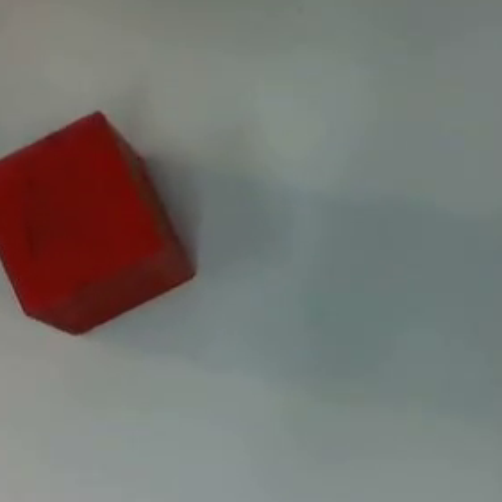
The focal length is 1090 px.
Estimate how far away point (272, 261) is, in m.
0.380
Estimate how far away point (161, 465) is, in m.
0.377
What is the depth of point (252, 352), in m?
0.377
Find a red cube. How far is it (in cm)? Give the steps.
Pixel: (75, 220)
Edges: (37, 142), (122, 312)
Size in the image = sqrt((122 - 37)^2 + (312 - 142)^2) = 190 px
True size: about 6.4 cm
Depth = focal length * true size / size in the image = 1090 * 6.4 / 190 = 36.7 cm
